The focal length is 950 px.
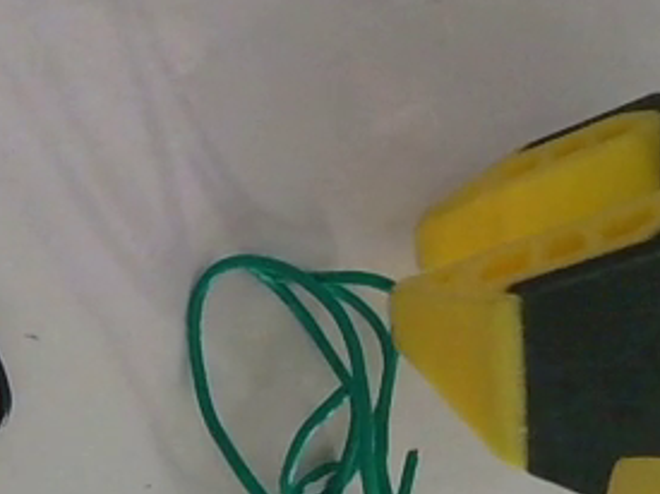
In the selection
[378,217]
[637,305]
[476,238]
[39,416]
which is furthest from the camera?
[378,217]

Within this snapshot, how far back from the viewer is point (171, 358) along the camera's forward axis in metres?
0.219

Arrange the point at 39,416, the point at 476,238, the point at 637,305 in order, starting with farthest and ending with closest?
the point at 476,238
the point at 39,416
the point at 637,305

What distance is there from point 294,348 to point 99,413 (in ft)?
0.166

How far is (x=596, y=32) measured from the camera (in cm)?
29.0

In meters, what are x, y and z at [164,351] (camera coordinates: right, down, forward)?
(-0.038, 0.024, 0.218)

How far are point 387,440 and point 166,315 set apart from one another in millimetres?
68

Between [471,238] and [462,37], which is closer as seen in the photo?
[471,238]

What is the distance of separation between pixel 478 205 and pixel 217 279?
64 millimetres

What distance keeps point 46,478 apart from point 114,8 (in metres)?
0.105

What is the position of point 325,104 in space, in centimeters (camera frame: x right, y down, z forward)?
(-0.1, -3.7, 24.0)

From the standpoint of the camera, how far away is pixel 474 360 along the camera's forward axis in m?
0.178

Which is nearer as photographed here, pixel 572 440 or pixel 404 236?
pixel 572 440

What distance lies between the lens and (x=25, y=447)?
202mm

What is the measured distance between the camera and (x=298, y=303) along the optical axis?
234 mm

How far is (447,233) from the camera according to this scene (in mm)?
229

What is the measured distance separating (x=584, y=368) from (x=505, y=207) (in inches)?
2.50

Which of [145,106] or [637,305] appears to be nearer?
[637,305]

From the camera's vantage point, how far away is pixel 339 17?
242 mm

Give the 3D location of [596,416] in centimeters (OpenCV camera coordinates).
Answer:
(4.6, 2.9, 17.0)

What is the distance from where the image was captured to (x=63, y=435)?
0.677ft

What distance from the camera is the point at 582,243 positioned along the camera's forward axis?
0.172m
